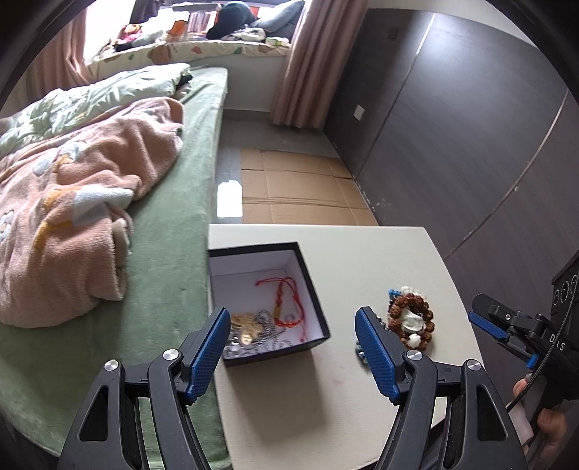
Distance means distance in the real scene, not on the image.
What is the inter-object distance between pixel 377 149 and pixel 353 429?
1192 millimetres

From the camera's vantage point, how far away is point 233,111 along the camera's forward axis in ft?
4.515

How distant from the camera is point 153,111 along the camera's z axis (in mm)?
368

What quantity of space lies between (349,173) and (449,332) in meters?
1.200

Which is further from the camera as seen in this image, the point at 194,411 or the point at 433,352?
the point at 433,352

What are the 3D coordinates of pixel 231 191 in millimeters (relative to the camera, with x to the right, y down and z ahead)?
(-278, -279, 987)

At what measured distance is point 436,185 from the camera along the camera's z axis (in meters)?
0.706

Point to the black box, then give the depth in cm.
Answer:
(310, 290), 22.5 cm

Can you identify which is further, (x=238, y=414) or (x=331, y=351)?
(x=331, y=351)

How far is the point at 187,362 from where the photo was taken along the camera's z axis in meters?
0.068

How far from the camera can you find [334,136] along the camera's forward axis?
146.1 cm

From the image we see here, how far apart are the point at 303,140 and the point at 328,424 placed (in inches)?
62.99

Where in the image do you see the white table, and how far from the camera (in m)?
(380, 260), 0.344 m

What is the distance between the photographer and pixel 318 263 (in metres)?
0.312

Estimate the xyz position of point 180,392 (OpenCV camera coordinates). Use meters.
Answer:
(-0.038, 0.048, 0.058)

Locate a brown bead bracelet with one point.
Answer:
(410, 318)

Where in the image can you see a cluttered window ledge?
[187, 47]

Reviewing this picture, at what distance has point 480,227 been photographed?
53.5 cm

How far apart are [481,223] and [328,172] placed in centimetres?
92.0

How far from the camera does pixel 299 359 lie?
0.228 meters

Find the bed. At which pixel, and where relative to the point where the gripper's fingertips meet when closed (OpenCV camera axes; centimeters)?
(169, 253), offset (-16.1, -3.2, 13.4)

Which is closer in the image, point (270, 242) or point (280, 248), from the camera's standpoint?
point (280, 248)

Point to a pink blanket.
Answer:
(72, 216)
